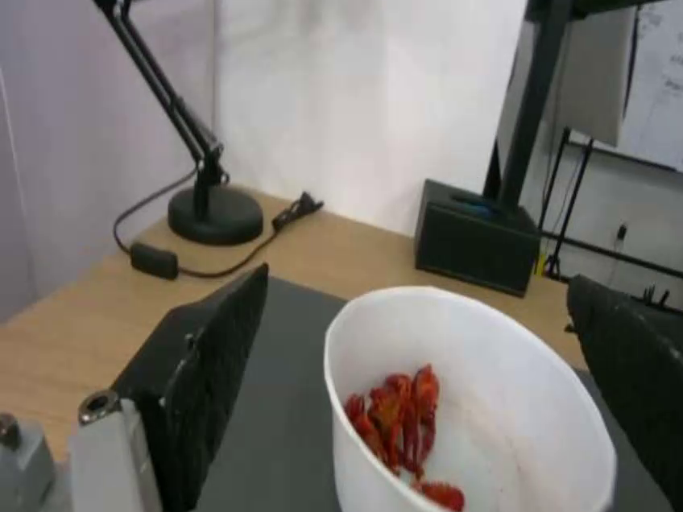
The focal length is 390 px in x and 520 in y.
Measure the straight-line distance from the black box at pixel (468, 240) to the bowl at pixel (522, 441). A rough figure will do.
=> around 33 centimeters
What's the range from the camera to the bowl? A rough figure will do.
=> around 37 centimeters
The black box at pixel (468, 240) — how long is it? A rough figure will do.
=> around 21 centimeters
